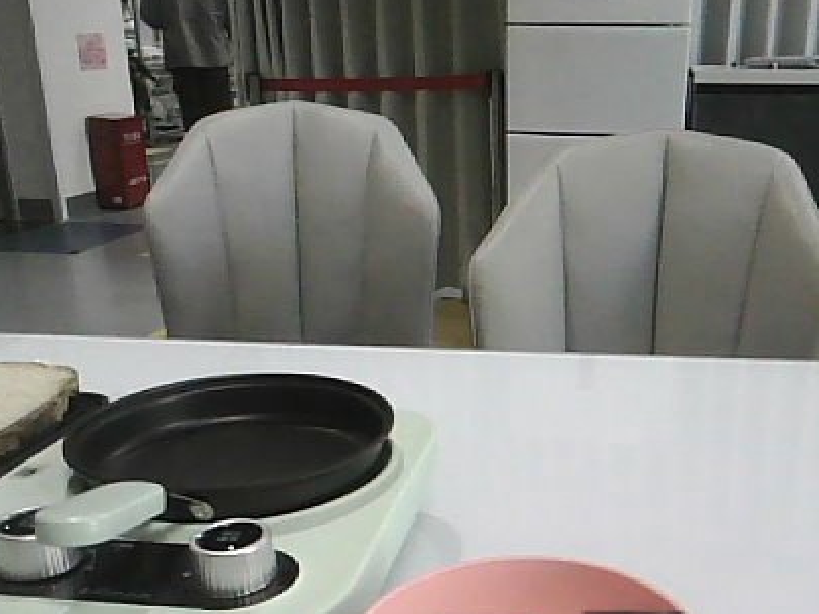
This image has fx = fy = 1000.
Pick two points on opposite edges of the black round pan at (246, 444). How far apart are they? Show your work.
Actual size ≈ 15.8 cm
Edge pixels: (63, 452), (384, 441)
Apparent size = √((384 − 63)² + (452 − 441)²) = 321 px
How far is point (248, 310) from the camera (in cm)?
178.6
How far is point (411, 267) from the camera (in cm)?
172.7
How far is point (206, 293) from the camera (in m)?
1.725
